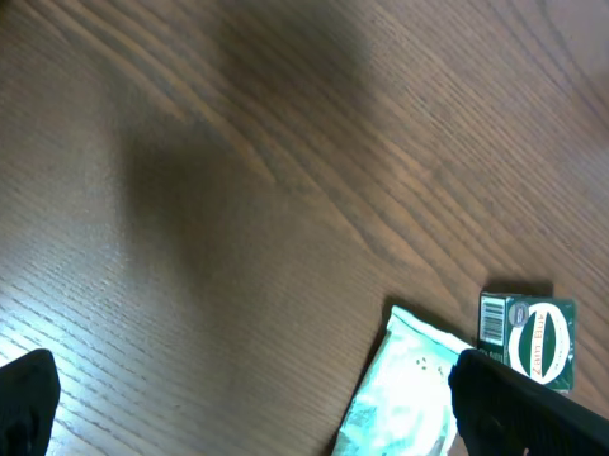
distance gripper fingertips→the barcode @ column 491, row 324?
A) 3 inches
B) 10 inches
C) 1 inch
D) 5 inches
B
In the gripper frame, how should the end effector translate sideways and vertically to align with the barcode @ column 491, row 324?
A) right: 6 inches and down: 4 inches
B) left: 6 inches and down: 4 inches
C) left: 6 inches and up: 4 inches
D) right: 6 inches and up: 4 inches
A
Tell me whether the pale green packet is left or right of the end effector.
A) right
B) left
A
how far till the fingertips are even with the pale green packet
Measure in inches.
4 inches
